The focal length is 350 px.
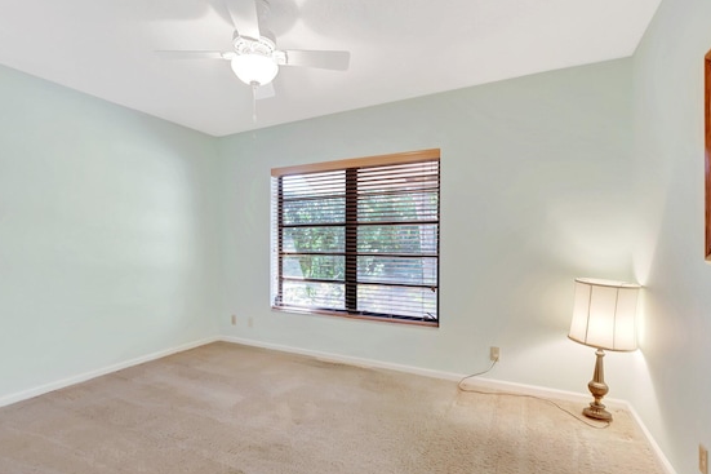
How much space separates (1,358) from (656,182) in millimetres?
4630

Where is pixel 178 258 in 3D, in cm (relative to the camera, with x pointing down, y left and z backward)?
(26, 205, -389)

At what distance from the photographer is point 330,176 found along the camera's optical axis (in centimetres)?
383

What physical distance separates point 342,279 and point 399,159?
136 centimetres

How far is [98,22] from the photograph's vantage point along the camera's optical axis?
2.10 m

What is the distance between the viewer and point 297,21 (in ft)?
7.00

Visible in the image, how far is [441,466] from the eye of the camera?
190 cm

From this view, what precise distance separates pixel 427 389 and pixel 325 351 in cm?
119

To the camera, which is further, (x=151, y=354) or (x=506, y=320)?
(x=151, y=354)

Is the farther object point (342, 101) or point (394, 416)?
point (342, 101)

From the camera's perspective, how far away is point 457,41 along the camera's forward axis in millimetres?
2433

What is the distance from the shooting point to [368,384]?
3009mm

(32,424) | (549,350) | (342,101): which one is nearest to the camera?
(32,424)

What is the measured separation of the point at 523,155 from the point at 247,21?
227 cm

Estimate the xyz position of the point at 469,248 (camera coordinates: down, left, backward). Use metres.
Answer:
(0.11, -0.97, -3.10)

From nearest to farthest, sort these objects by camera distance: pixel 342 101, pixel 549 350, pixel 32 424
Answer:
pixel 32 424 → pixel 549 350 → pixel 342 101

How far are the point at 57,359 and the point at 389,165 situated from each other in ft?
11.3

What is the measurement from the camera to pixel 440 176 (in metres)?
3.23

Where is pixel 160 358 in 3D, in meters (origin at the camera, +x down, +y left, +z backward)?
(1.31, 2.10, -3.57)

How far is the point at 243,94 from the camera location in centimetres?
315

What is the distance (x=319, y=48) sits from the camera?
2.45m

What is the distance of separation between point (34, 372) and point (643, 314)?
4.53 metres

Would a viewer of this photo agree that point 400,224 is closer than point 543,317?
No
